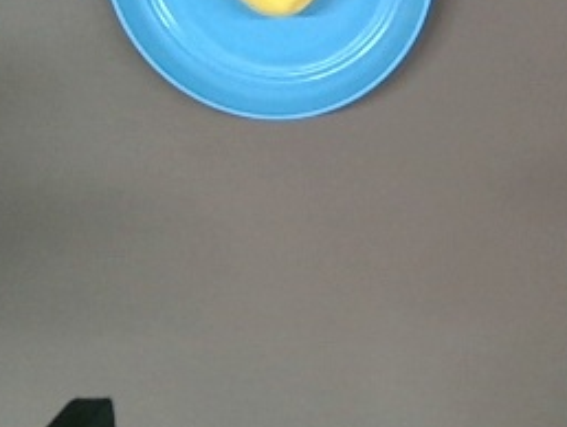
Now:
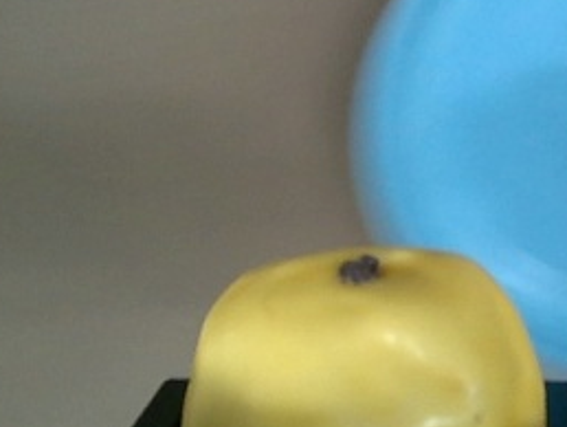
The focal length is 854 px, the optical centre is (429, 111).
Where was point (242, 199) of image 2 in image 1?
[25, 11]
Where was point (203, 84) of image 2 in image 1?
out of view
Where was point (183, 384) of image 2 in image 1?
on the gripper
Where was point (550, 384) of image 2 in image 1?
on the gripper
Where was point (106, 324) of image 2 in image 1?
out of view
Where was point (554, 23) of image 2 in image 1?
out of view
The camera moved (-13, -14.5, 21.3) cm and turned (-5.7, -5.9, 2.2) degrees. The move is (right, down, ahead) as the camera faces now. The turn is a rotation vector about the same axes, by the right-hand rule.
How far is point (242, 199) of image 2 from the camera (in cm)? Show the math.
Match in image 1: (25, 11)
Lens distortion: small
Without the rotation = (25, 11) rotated by (5.7, 5.9, -2.2) degrees = (118, -57)
Disparity in y = -57 - 199 = -256 px
Pixels from centre = -57 - 111 = -168 px
Depth = (focal length * move down - pixels from centre * move ahead) / disparity = (854 * (-14.5) - (-168) * 21.3) / (-256) = (-12383 - (-3578.4)) / (-256) = -8804.6 / (-256) = 34.4 cm
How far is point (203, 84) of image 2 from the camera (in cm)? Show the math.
Match in image 1: out of view, so can't triangulate
Depth by eye ≈ 32.4 cm
